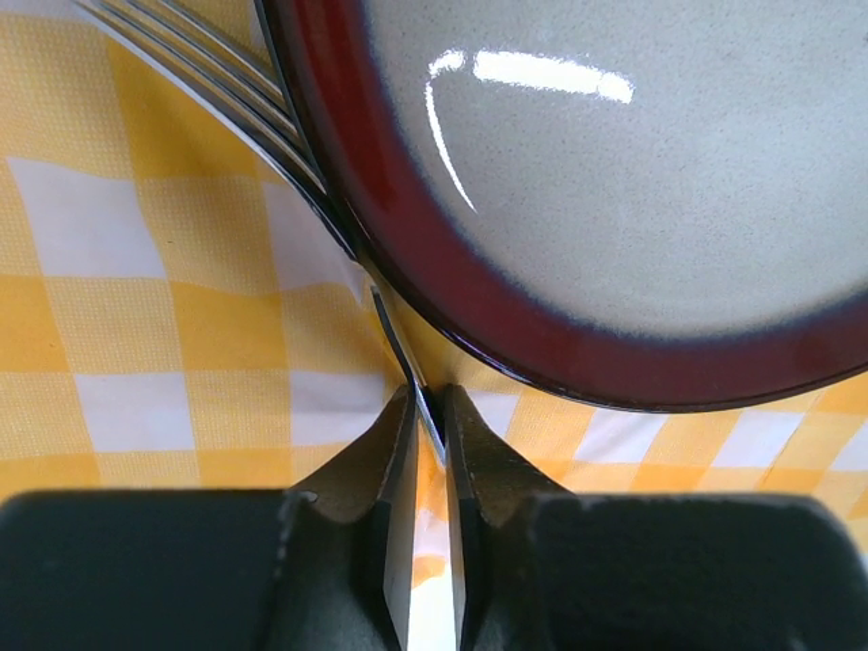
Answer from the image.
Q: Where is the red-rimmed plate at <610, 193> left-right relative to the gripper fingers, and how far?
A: Right by 39mm.
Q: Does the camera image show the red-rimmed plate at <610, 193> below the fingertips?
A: No.
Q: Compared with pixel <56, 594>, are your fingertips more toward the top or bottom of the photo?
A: Top.
